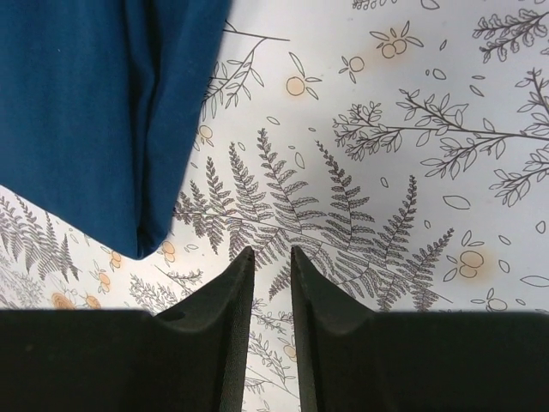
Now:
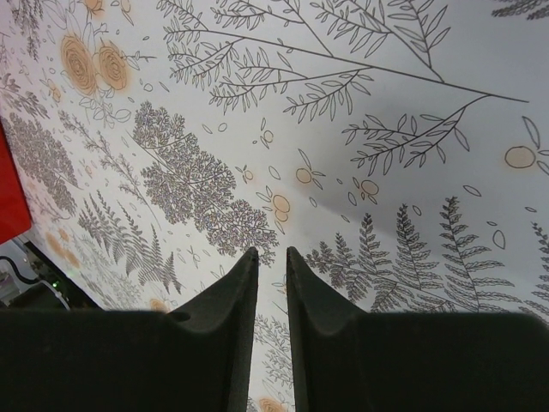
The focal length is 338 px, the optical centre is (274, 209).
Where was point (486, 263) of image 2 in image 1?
[296, 185]
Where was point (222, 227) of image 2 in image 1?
hidden
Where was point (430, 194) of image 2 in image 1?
[247, 129]
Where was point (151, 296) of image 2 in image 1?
[52, 290]
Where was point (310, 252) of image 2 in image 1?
[174, 205]
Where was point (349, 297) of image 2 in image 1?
[211, 245]
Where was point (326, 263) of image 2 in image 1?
[188, 214]
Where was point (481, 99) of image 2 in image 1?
[262, 42]
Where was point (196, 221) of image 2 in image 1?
hidden
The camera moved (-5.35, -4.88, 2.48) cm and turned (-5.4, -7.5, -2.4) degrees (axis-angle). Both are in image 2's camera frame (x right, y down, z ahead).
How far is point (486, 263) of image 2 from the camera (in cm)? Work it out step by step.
Same point in image 1: (296, 185)
Lens distortion: small
With the camera's turn undone = (296, 185) rotated by (5.4, 7.5, 2.4) degrees = (343, 154)
Parallax in x = 343 - 486 = -143 px
Pixels from centre = 343 - 274 = 69 px
Depth = (focal length * move right - pixels from centre * move ahead) / parallax = (338 * (-5.35) - 69 * 2.48) / (-143) = (-1808.3 - 171.12) / (-143) = -1979.42 / (-143) = 13.8 cm
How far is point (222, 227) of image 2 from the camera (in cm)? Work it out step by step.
Same point in image 1: hidden, so can't triangulate
Depth by eye ≈ 22.5 cm
